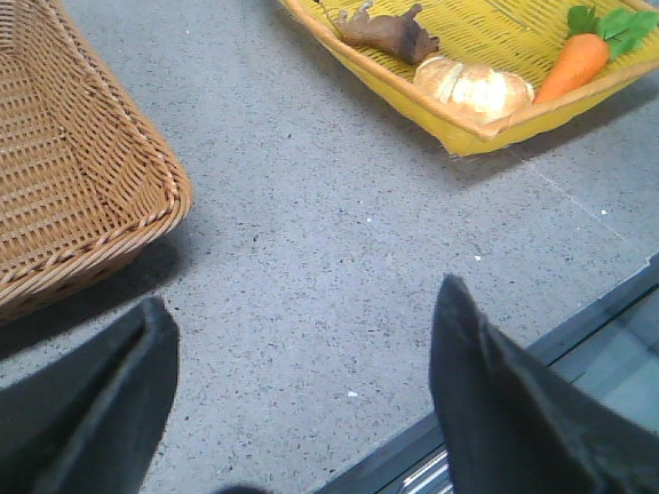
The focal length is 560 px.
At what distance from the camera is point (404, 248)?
1.290 ft

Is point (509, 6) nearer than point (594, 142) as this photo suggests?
No

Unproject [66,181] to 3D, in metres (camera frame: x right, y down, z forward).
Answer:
(-0.183, -0.046, 0.388)

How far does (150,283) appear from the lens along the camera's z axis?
35.7cm

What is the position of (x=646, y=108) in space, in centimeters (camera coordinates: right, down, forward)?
(29.5, -13.0, 52.6)

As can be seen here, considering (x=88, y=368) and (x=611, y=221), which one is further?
(x=611, y=221)

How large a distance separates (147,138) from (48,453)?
0.994ft

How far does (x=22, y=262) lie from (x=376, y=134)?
0.927ft

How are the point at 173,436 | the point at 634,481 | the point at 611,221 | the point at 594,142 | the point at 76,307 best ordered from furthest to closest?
1. the point at 594,142
2. the point at 611,221
3. the point at 76,307
4. the point at 173,436
5. the point at 634,481

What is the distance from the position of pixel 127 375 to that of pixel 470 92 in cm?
39.0

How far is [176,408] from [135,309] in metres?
0.223

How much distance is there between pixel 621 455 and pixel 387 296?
0.979 feet

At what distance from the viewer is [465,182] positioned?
44.2 cm

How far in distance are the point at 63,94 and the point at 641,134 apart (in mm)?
483

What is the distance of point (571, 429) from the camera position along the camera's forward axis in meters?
0.073

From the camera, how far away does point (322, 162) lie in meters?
0.445

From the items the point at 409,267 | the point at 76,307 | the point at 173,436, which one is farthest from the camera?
the point at 409,267

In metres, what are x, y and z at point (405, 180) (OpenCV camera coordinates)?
(0.060, -0.052, 0.438)

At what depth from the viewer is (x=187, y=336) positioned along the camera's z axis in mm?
336

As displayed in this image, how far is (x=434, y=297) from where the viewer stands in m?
0.369

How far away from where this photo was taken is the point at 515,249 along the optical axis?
40.1 centimetres

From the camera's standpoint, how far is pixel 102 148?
1.257 feet
